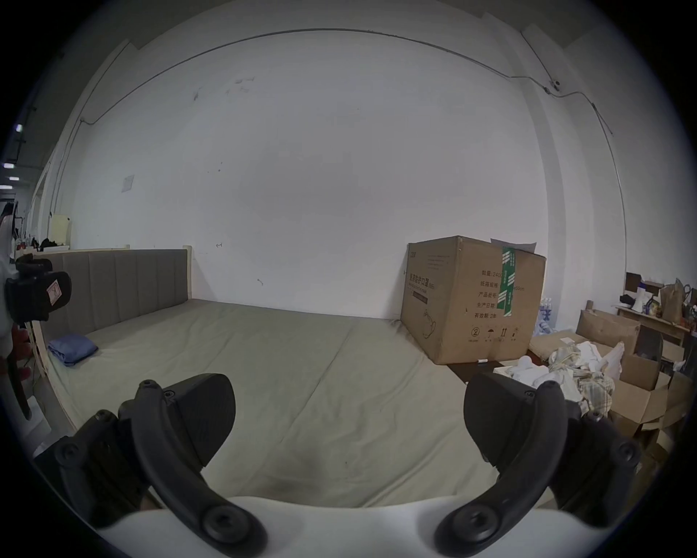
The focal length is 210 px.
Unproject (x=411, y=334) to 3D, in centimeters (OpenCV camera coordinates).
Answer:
(33.2, 29.0, 102.7)

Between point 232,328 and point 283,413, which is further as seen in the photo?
point 232,328

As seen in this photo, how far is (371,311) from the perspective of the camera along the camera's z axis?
130.2 centimetres

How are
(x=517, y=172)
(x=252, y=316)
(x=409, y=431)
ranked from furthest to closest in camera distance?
(x=517, y=172), (x=252, y=316), (x=409, y=431)

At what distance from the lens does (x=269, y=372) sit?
0.562 metres

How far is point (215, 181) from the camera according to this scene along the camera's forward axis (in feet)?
3.814

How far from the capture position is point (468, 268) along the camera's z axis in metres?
0.667

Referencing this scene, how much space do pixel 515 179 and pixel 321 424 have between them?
2.008m

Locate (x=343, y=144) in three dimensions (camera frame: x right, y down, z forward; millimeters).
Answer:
(-29, -886, 1167)

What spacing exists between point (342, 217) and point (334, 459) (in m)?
1.177

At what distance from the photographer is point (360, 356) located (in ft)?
2.458

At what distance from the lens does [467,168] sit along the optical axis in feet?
3.915

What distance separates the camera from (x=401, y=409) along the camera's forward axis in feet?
1.490

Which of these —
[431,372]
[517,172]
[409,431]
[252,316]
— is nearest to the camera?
[409,431]

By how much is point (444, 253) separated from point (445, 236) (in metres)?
0.588

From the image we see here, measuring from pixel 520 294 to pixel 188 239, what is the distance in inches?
78.38

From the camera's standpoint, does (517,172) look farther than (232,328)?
Yes

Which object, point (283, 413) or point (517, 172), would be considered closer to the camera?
point (283, 413)

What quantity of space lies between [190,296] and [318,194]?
1.170 metres

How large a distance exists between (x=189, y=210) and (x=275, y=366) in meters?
1.341

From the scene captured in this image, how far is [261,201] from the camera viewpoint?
47.20 inches

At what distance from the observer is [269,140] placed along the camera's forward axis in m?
1.147

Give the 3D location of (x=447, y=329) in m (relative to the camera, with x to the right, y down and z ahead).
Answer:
(0.368, 0.184, 0.696)
